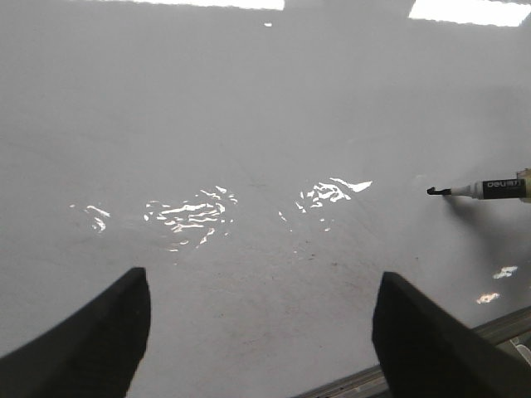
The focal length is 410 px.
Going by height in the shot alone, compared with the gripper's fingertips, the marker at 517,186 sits higher.
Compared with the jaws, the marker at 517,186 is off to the right.
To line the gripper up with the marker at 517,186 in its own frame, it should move 6.5 in right and 0.9 in down.
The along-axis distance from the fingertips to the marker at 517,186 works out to 5.8 in.
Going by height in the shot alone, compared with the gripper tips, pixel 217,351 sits lower.
